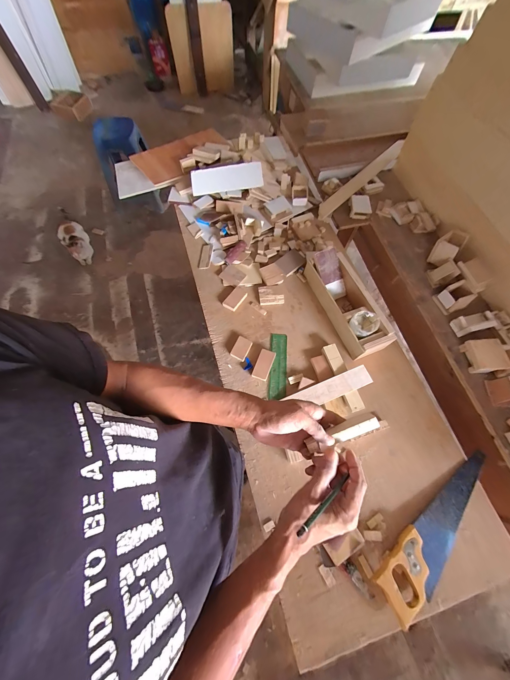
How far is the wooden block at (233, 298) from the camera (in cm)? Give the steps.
Edges: (245, 287), (227, 309)
Actual span ~ 8.8 cm
Span in pixels = sqrt((245 - 227)**2 + (309 - 287)**2) = 28 px
Focal length ~ 250 px
Depth = focal length * actual span / span in pixels = 250 * 8.8 / 28 = 78.6 cm
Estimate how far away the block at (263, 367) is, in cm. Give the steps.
Edges: (268, 350), (257, 380)
Actual span ~ 8.8 cm
Span in pixels = sqrt((268 - 257)**2 + (380 - 350)**2) = 32 px
Depth = focal length * actual span / span in pixels = 250 * 8.8 / 32 = 68.8 cm
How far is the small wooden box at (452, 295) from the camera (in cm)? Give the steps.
Edges: (438, 307), (469, 285)
Actual span ~ 11.1 cm
Span in pixels = sqrt((469 - 438)**2 + (307 - 285)**2) = 38 px
Depth = focal length * actual span / span in pixels = 250 * 11.1 / 38 = 73.0 cm
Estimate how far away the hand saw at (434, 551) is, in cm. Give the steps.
Edges: (478, 451), (391, 608)
Actual span ~ 39.9 cm
Span in pixels = sqrt((478 - 391)**2 + (608 - 451)**2) = 179 px
Depth = focal length * actual span / span in pixels = 250 * 39.9 / 179 = 55.7 cm
